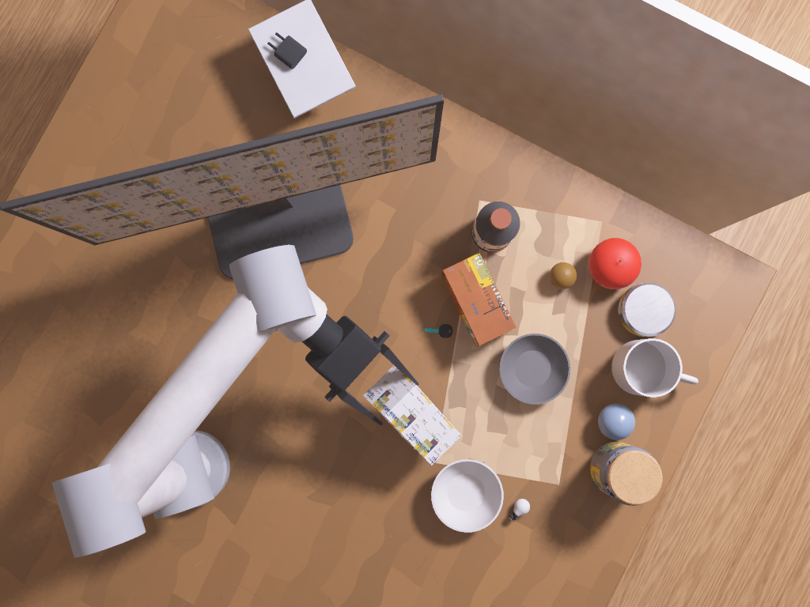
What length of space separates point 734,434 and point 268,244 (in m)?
1.429

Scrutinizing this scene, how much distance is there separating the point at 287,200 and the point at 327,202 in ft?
0.282

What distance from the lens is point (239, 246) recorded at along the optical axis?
1.490 m

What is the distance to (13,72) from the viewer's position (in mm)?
2420

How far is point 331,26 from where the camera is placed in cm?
204.6

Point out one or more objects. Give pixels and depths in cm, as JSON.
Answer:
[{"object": "key", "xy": [441, 330], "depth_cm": 148.7}, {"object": "can", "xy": [647, 309], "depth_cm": 145.7}]

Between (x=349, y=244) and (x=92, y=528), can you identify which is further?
(x=349, y=244)

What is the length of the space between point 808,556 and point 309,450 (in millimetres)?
1502

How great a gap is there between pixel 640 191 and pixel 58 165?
3.973 feet

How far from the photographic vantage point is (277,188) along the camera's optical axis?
1.282 meters

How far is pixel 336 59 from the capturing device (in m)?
1.435

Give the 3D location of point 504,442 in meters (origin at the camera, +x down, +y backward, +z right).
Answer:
(0.222, -1.479, 0.158)

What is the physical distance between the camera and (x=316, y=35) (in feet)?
4.716

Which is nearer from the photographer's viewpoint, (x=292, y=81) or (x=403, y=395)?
(x=403, y=395)

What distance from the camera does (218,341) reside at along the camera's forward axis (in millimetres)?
1175

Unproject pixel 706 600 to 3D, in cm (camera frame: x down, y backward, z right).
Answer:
(74.4, -233.1, 75.6)

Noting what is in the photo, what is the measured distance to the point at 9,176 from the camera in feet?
7.882

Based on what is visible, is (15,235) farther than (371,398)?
Yes
